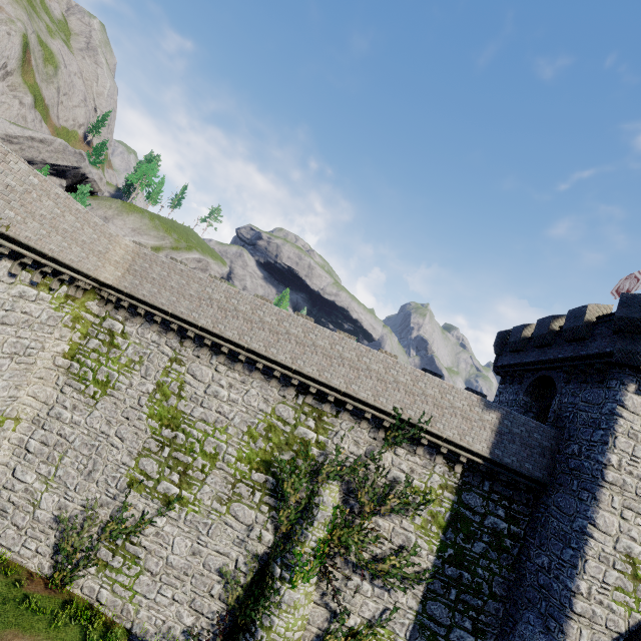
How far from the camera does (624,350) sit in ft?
45.3

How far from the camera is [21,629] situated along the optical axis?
39.7 feet

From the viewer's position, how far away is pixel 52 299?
1527cm

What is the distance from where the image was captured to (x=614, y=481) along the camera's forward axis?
42.4ft

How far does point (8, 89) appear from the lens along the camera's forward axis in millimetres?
53812

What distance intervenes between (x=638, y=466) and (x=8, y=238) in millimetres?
26191

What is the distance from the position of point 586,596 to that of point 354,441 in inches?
402

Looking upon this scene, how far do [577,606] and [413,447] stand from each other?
25.5 ft

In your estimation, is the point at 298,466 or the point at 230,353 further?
the point at 230,353

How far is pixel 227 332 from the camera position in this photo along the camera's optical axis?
1658cm

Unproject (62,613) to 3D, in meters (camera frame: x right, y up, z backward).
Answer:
(-10.71, -12.17, -13.31)

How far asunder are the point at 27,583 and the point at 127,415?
766cm

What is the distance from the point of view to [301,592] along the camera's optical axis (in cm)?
1387

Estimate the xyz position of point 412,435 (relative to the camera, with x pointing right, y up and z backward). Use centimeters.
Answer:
(460, -575, -1608)

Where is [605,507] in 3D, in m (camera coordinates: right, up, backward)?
(11.31, -7.42, -12.73)

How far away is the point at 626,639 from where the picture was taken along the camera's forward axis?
1176 centimetres

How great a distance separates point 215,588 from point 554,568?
14.6 meters

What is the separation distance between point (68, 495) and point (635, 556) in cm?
2447

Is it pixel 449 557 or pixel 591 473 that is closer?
pixel 591 473

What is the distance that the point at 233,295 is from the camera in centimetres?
1698

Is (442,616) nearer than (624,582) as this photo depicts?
No
